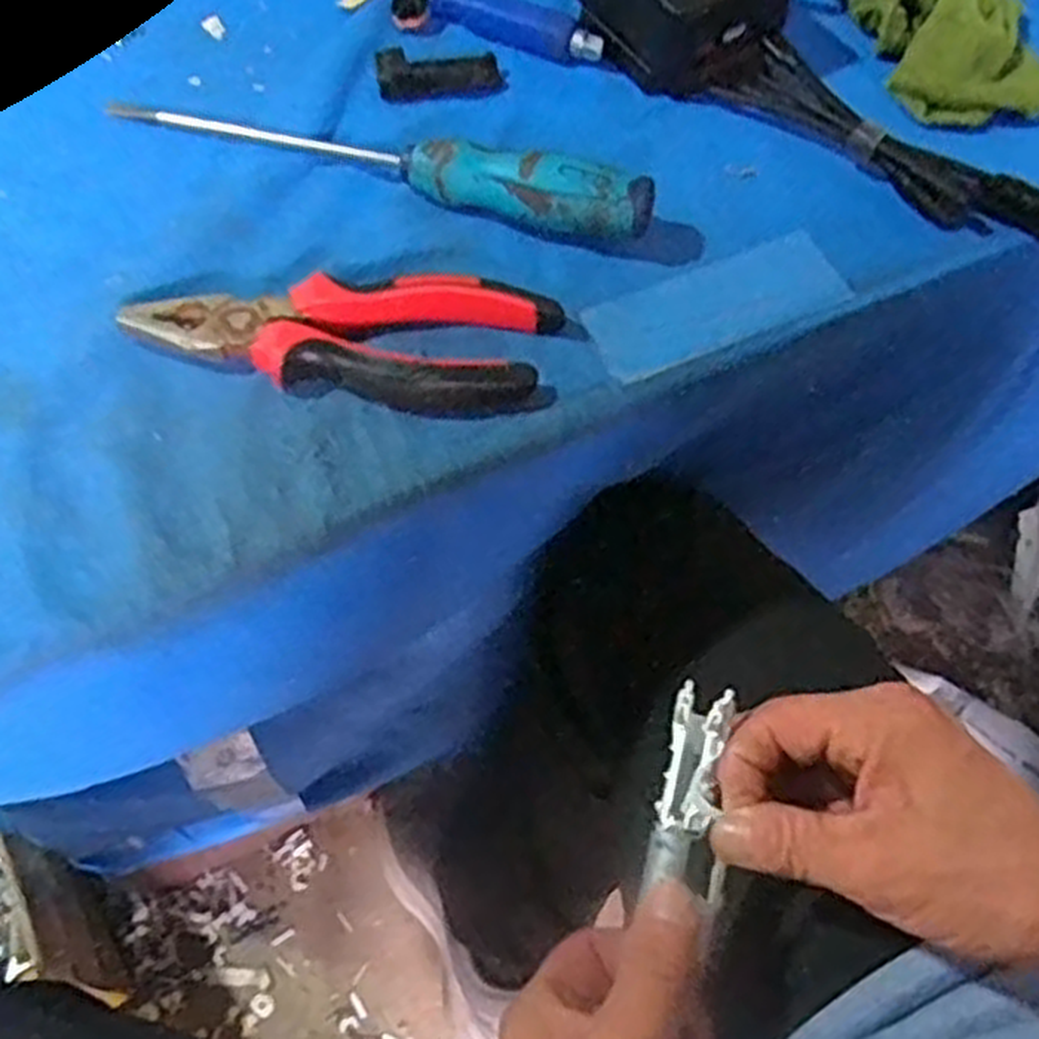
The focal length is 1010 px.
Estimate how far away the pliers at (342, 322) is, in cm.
39.2
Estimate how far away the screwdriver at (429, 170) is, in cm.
43.8
